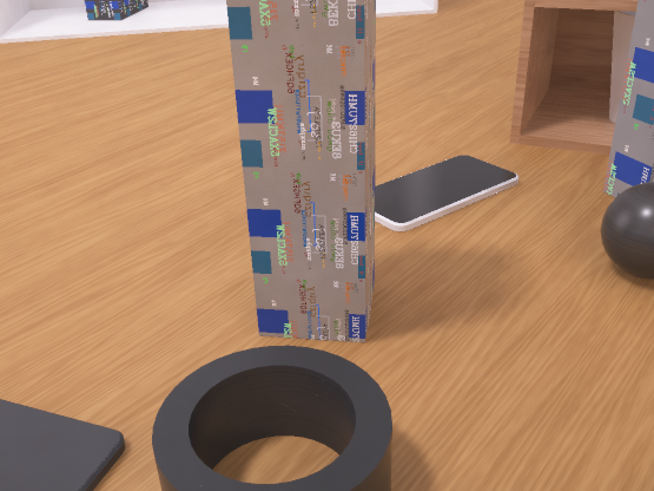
Which has the larger distance to the camera, the spot at pixel x=301, y=464 or the spot at pixel x=96, y=47?

the spot at pixel x=96, y=47

how far is the spot at pixel x=96, y=47 from the spot at pixel x=301, y=464 in real life
No need to be exact.

0.98 metres

I'm trying to tell which is farther from the camera, the spot at pixel x=119, y=143 or the spot at pixel x=361, y=76.

the spot at pixel x=119, y=143

how about the spot at pixel x=581, y=315, is it farther than 1 metre from the camera
Write 1 for yes and 0 for no.

0

Estimate the true distance between the spot at pixel x=371, y=155 and the spot at pixel x=581, y=315. No need to be exact.

0.17 metres

